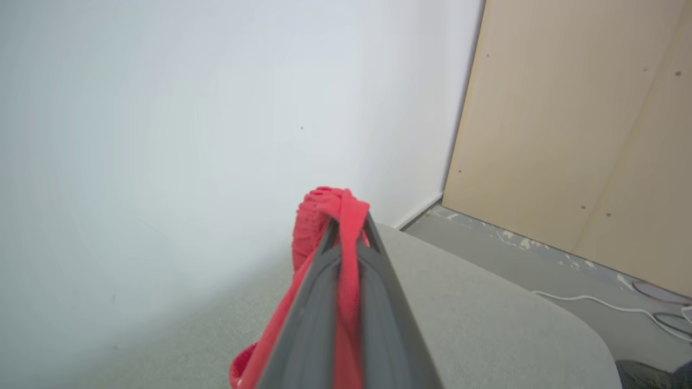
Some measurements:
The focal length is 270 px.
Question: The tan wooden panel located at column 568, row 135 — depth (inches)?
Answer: 35.6

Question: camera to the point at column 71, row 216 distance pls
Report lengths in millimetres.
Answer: 325

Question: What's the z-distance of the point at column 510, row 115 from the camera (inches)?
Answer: 39.7

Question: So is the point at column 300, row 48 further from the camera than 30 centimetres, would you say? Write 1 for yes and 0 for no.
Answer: 1

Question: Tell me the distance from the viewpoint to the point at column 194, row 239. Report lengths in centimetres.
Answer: 46.1

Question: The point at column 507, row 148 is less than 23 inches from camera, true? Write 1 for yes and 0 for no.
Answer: 0

